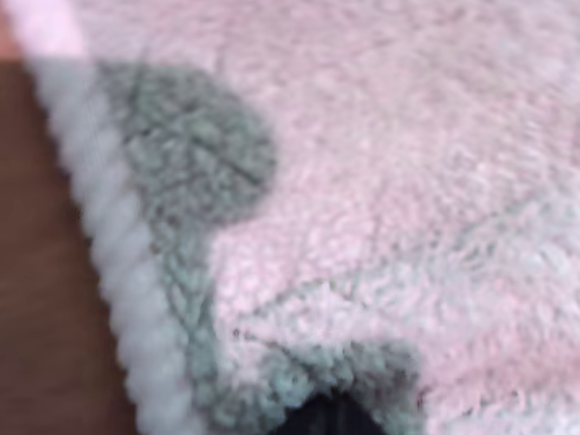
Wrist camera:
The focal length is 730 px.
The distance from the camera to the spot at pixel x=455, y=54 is 0.15 metres.
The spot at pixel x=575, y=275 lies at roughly 0.14 metres from the camera.
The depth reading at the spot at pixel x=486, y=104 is 0.15 metres.
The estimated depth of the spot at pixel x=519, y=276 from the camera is 0.14 metres.
